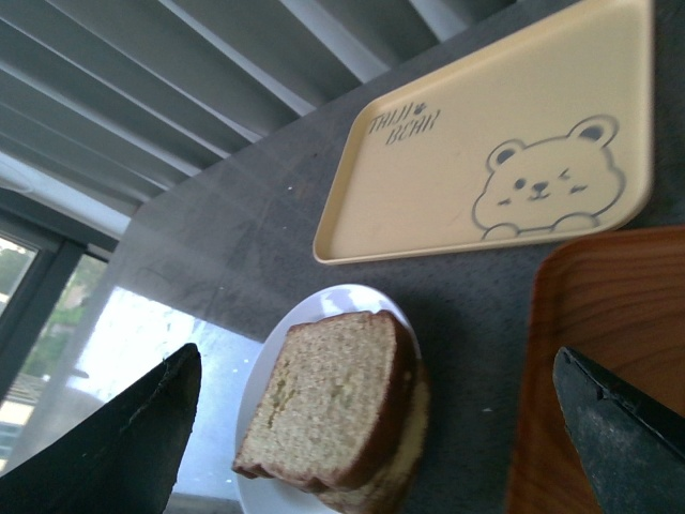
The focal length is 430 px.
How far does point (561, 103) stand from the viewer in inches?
12.98

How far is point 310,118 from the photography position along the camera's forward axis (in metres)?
0.660

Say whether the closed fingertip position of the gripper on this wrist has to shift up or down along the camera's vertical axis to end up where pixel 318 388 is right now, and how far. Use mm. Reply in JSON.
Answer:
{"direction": "down", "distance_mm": 55}

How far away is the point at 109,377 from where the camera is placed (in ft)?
2.471

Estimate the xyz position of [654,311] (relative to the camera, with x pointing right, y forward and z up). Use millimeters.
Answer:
(164, 222, -26)

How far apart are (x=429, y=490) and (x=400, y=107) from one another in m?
0.394

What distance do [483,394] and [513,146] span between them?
0.200m

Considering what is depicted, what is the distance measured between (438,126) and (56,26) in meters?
0.616

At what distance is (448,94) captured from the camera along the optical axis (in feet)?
1.440

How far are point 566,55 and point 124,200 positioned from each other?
1.173 m

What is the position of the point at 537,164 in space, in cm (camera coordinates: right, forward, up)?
(14.7, 31.9, 7.3)

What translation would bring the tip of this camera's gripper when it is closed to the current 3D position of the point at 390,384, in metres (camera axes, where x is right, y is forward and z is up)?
(0.017, 0.123, -0.042)

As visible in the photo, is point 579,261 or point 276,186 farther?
point 276,186

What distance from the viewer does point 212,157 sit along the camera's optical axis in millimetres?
894

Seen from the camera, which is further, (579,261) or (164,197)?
(164,197)

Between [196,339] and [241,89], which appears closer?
[196,339]

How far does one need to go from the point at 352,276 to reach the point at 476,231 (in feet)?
0.431

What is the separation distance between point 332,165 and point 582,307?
368 millimetres

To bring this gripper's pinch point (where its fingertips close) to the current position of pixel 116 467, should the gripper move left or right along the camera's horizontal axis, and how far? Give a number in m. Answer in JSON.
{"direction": "left", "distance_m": 0.044}

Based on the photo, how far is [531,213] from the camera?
0.302m

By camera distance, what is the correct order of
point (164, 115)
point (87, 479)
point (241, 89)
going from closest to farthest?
point (87, 479), point (241, 89), point (164, 115)

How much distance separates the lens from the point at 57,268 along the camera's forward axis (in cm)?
138.1

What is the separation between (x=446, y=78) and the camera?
452 millimetres

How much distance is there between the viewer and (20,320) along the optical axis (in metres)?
1.314

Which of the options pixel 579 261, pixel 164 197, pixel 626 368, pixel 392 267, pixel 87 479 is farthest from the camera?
pixel 164 197

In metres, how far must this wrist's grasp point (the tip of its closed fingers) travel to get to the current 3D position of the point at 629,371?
0.185

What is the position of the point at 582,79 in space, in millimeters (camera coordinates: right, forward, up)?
(185, 326, 141)
